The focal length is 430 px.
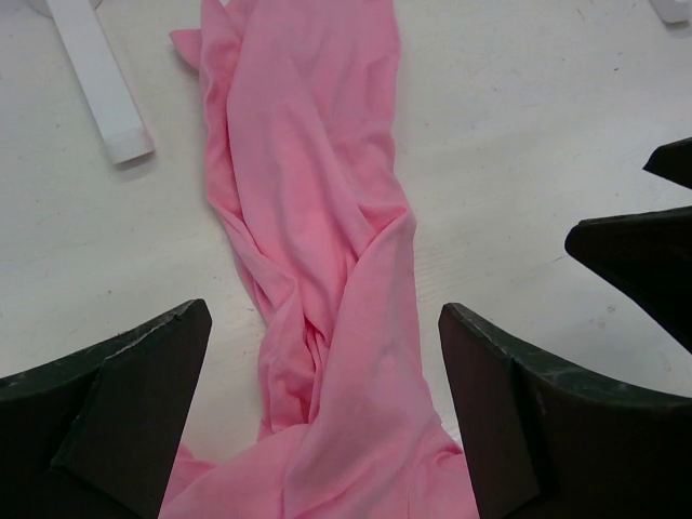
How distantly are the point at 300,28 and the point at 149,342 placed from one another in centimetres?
29.6

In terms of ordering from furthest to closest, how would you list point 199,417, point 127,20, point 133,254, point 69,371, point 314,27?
point 127,20, point 314,27, point 133,254, point 199,417, point 69,371

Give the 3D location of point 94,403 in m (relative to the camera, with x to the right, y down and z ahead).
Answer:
(-0.048, 0.027, 0.082)

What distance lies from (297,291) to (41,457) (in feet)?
0.642

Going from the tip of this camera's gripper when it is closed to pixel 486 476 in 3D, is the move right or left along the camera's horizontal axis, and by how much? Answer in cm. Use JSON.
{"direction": "right", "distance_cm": 4.1}

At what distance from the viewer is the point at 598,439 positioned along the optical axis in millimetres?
58

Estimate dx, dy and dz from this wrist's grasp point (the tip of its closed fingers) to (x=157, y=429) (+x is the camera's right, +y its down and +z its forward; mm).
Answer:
(-42, 27, -40)

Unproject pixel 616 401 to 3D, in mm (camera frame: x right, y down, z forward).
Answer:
(40, 20, 60)

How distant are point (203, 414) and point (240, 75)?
22.9 centimetres

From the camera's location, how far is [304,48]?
31.1 cm

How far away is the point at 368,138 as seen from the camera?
0.302 meters

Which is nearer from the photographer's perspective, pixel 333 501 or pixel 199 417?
pixel 333 501

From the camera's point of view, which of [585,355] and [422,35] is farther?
[422,35]

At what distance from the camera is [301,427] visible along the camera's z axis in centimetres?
23.9

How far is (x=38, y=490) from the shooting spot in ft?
0.229

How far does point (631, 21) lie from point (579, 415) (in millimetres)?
509

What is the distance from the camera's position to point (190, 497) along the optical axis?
226mm

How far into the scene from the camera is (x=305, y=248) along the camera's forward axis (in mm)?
263

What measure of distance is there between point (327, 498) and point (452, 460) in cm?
7.7

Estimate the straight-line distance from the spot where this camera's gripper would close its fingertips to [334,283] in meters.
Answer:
0.112

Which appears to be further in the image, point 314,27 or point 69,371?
point 314,27

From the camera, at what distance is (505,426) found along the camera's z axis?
90 mm

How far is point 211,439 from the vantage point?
26.1 cm

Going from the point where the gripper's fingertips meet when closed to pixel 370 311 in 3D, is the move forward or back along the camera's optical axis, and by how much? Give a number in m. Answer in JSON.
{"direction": "forward", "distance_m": 0.096}

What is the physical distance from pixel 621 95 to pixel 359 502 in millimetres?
407

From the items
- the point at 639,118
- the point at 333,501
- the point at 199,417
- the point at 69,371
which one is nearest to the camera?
the point at 69,371

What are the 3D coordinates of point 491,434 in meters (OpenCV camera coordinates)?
(0.036, 0.040, 0.098)
